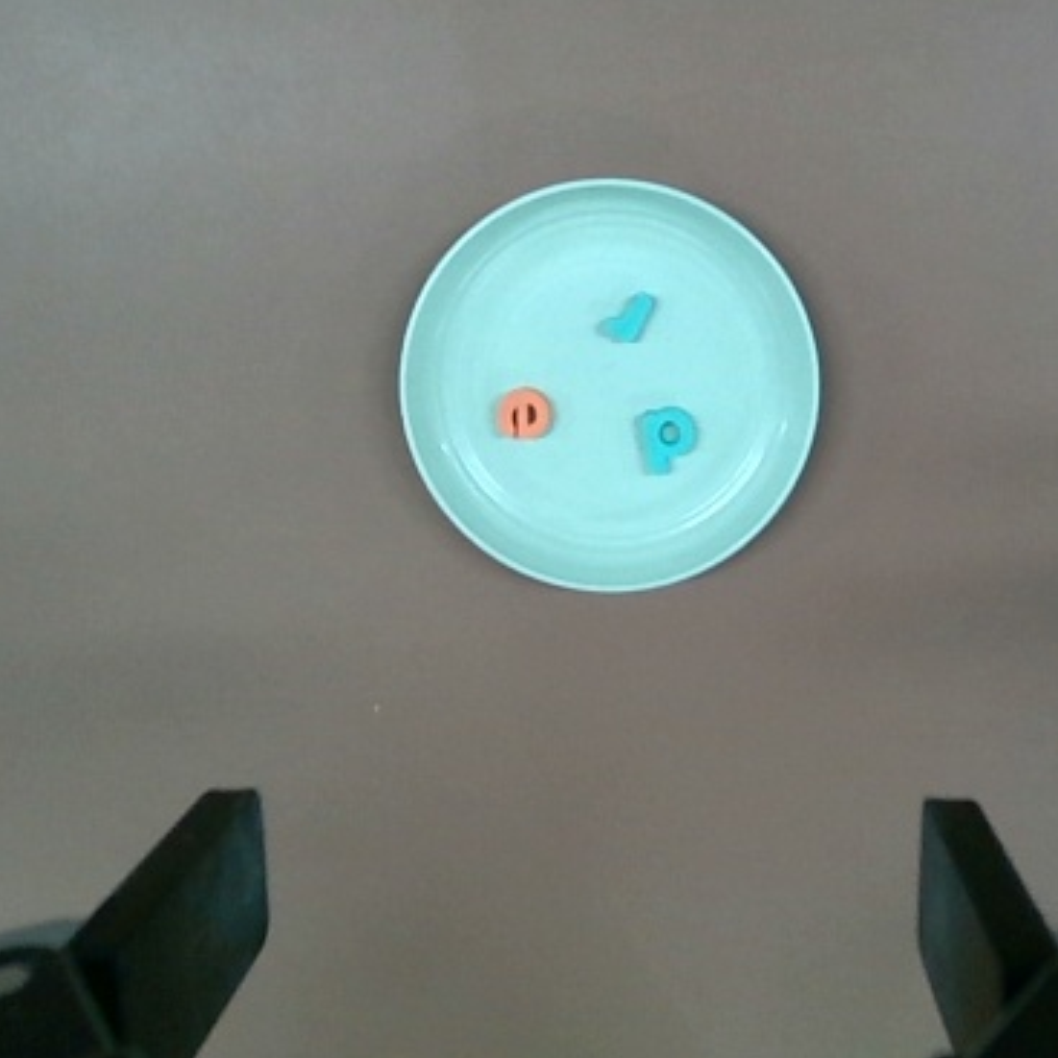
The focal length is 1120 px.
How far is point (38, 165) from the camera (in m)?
0.533
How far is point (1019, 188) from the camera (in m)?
0.538
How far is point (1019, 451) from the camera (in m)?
0.561
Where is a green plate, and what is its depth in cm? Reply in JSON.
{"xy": [465, 503], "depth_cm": 54.8}
